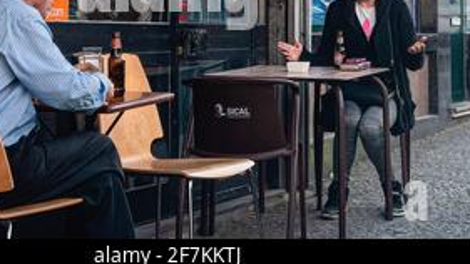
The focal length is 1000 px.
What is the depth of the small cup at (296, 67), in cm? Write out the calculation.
Opposite edges: (286, 66), (310, 66)
Actual span ≈ 13.8 cm
Apparent span = 310 − 286 = 24 px
Depth = focal length × actual span ÷ apparent span = 1000 × 13.8 ÷ 24 = 575.0 cm
